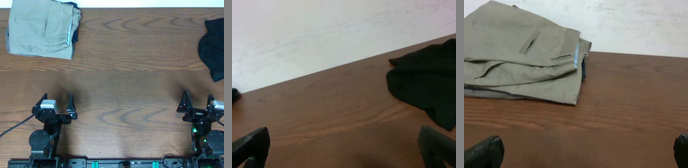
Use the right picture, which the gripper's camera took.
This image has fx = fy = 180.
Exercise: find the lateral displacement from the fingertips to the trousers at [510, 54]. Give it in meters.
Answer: Left: 0.157 m.
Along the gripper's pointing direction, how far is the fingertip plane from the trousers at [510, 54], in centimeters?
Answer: 27.1 cm.
